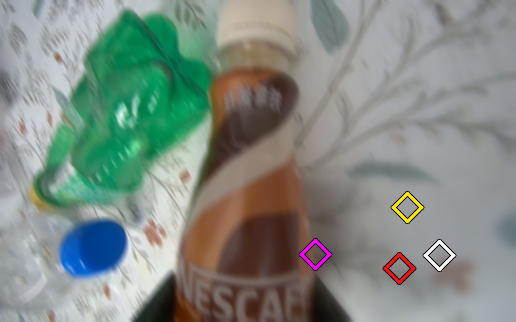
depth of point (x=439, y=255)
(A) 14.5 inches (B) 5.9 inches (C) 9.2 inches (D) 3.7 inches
D
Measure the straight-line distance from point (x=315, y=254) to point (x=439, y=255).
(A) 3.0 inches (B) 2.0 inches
B
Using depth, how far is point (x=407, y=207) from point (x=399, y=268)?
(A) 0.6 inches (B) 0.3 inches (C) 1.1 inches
C
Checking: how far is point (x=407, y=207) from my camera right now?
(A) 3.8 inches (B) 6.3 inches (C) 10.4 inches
A
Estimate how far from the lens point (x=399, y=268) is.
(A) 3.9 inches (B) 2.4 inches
A
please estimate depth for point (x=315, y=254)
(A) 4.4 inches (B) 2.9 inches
A
